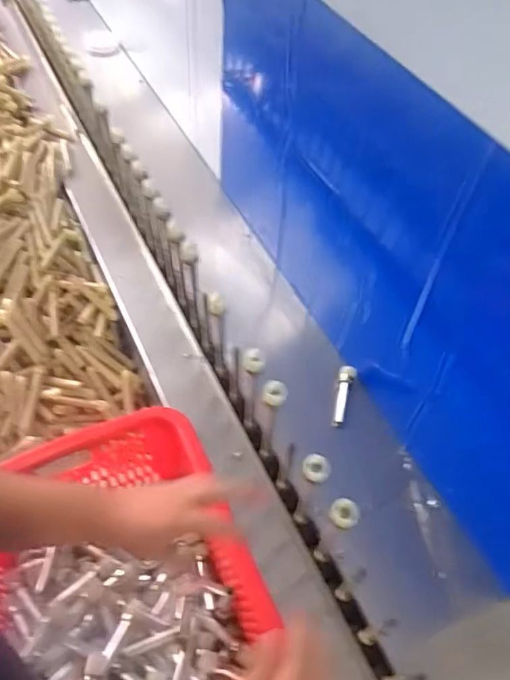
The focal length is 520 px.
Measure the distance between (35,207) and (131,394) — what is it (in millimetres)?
386

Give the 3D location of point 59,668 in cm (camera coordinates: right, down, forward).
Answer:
(-23.9, 40.0, 63.5)

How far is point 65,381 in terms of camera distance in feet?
2.806

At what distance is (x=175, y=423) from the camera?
2.441ft

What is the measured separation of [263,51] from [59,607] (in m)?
1.065

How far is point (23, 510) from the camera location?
1.534 ft

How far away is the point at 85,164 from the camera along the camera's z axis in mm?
1074

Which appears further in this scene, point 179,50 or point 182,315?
point 179,50

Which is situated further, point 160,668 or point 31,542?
point 160,668

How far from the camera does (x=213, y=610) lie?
2.289 feet

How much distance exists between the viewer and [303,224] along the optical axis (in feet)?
3.798

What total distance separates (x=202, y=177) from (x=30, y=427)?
0.707 metres

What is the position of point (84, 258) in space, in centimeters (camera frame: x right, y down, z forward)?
(-31.1, -15.0, 95.3)

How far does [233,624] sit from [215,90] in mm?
1320

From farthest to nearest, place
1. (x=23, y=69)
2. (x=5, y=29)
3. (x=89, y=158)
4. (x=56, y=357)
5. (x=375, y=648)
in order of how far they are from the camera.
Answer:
(x=5, y=29) > (x=23, y=69) > (x=89, y=158) > (x=56, y=357) > (x=375, y=648)

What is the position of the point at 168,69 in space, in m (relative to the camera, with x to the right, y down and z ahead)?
(-0.258, -0.813, 1.567)

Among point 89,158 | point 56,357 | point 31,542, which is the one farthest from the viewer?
point 89,158

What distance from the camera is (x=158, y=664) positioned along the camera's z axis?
0.646 m

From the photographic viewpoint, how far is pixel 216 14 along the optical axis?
1.210 m

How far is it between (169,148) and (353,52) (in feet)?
1.597

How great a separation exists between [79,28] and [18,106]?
463mm

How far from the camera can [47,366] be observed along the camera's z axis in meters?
0.870
